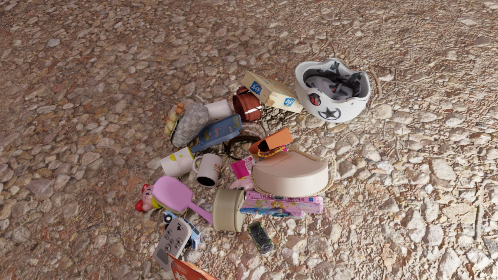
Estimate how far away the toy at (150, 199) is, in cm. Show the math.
Edges: (135, 209), (179, 211)
Real size: about 14.5 cm
Size in the image = sqrt((179 - 135)^2 + (211 - 209)^2) = 44 px
Focal length: about 360 px
Depth = focal length * real size / size in the image = 360 * 14.5 / 44 = 118.6 cm
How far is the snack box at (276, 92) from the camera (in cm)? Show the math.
Edges: (241, 82), (301, 103)
Real size: about 22.9 cm
Size in the image = sqrt((301 - 241)^2 + (103 - 82)^2) = 64 px
Depth = focal length * real size / size in the image = 360 * 22.9 / 64 = 128.8 cm
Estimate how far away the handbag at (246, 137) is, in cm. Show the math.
Edges: (226, 154), (260, 123)
Real size: about 16.2 cm
Size in the image = sqrt((260 - 226)^2 + (154 - 123)^2) = 46 px
Depth = focal length * real size / size in the image = 360 * 16.2 / 46 = 126.8 cm
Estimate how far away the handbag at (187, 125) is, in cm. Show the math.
Edges: (205, 106), (173, 145)
Real size: about 18.2 cm
Size in the image = sqrt((205 - 173)^2 + (145 - 106)^2) = 50 px
Depth = focal length * real size / size in the image = 360 * 18.2 / 50 = 131.0 cm
